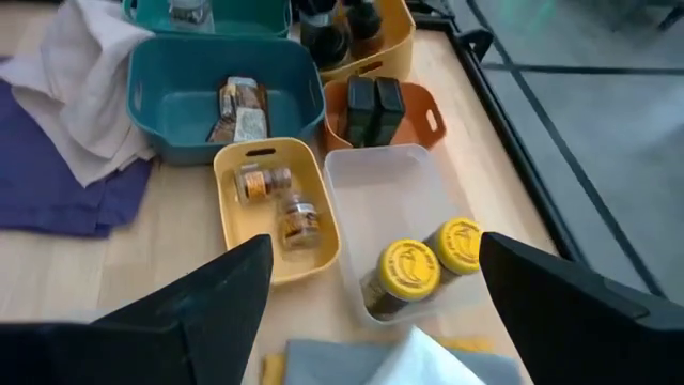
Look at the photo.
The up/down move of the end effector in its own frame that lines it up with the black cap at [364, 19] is 4.4 inches up.
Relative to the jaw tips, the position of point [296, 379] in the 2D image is lower.
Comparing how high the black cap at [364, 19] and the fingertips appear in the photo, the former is higher.
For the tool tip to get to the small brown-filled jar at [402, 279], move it 1.5 inches right, 4.1 inches down and 5.4 inches forward.
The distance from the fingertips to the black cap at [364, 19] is 17.5 inches.
